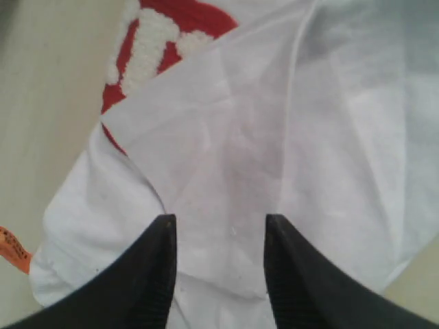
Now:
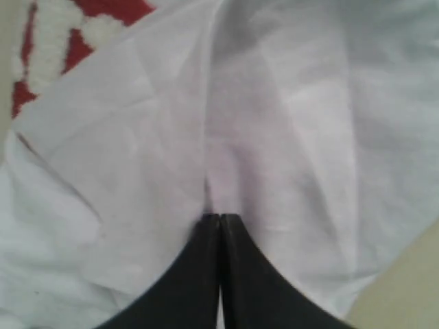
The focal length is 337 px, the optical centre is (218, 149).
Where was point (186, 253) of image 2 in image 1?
on the gripper
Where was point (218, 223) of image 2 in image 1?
on the gripper
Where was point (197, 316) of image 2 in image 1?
on the gripper
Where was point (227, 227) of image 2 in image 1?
on the gripper
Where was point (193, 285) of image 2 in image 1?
on the gripper
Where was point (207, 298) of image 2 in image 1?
on the gripper
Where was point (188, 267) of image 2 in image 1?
on the gripper
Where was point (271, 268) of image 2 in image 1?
on the gripper
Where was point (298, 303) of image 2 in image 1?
on the gripper
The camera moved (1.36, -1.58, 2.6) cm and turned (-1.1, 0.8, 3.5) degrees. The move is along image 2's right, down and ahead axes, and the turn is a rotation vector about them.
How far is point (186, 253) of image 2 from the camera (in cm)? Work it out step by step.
Same point in image 1: it moves with the camera, so can't triangulate
Depth: about 8.8 cm
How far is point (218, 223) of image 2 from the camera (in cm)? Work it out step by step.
Same point in image 1: it moves with the camera, so can't triangulate
Depth: about 10.6 cm
